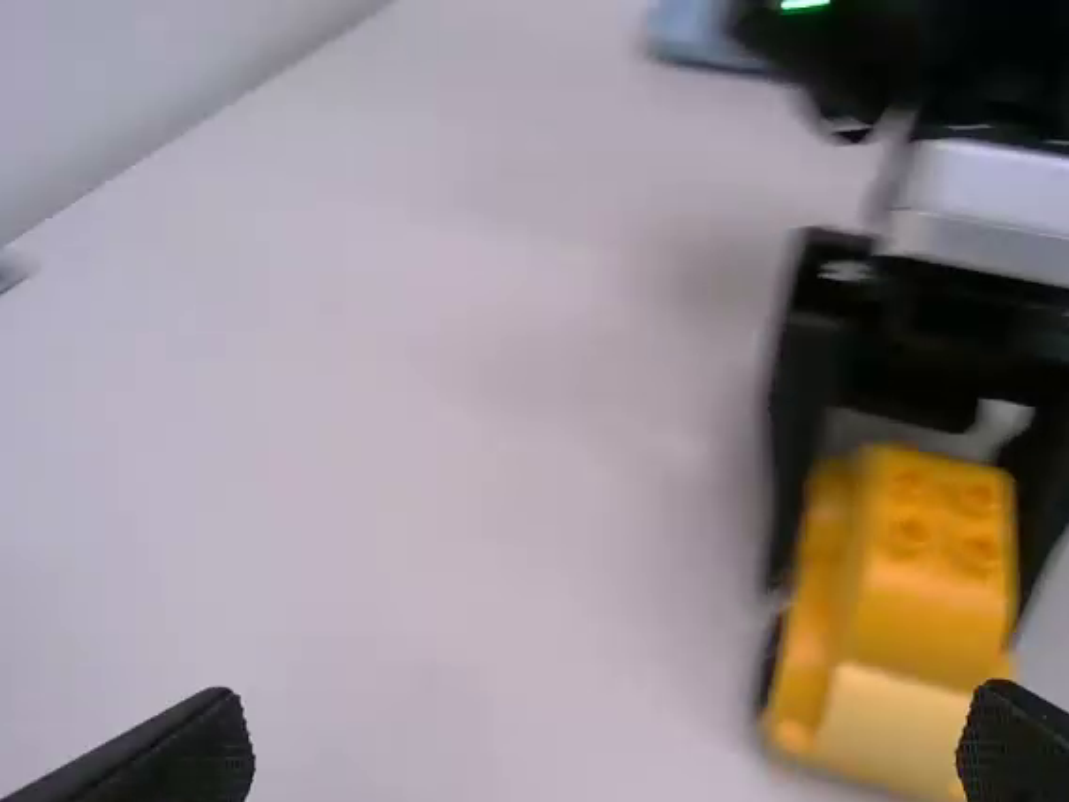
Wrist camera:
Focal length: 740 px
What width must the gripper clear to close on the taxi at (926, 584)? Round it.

5 centimetres

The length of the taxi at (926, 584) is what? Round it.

9 centimetres

